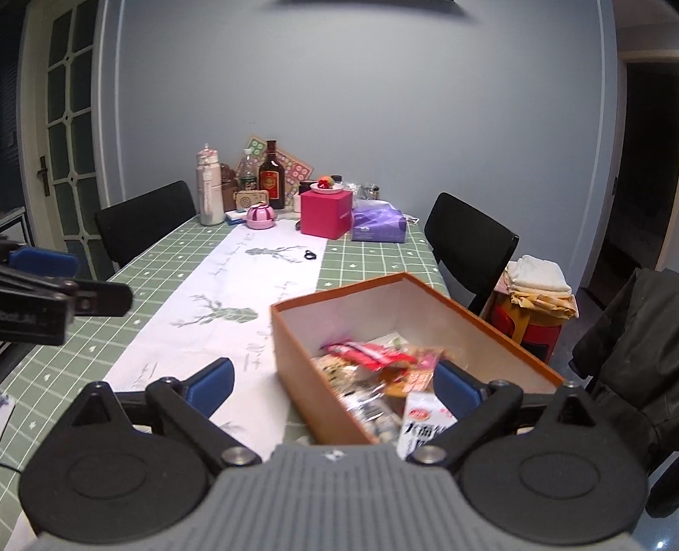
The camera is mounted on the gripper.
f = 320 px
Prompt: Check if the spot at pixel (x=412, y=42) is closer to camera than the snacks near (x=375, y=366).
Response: Nope.

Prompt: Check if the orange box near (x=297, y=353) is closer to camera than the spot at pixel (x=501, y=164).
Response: Yep.

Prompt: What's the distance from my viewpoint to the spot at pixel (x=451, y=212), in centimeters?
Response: Approximately 88.1 centimeters.

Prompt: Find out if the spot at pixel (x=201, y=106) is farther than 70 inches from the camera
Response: Nope.

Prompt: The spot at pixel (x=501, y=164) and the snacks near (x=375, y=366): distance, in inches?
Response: Approximately 39.8 inches.

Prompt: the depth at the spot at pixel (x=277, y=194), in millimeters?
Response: Approximately 1102 millimeters.

